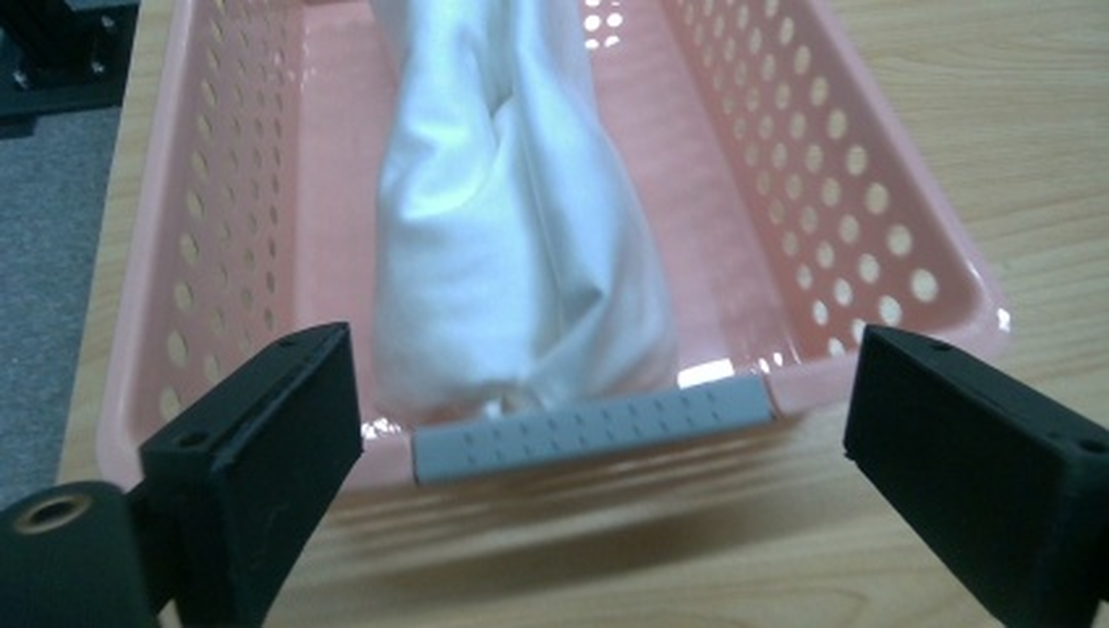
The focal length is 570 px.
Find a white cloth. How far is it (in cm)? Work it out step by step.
Pixel: (524, 323)
Edges: (377, 213), (642, 213)
Span in pixels = 642 − 377 = 265 px
Real span ≈ 7.5 cm
Depth = focal length × real span / span in pixels = 570 × 7.5 / 265 = 16.1 cm
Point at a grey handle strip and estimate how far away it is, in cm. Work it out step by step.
Pixel: (487, 446)
Edges: (413, 458), (767, 400)
Span in pixels = √((767 − 413)² + (458 − 400)²) = 359 px
Real span ≈ 7.8 cm
Depth = focal length × real span / span in pixels = 570 × 7.8 / 359 = 12.4 cm
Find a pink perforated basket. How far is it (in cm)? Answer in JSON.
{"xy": [814, 242], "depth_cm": 20.1}
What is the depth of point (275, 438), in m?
0.069
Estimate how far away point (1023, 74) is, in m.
0.295
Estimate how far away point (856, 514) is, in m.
0.196
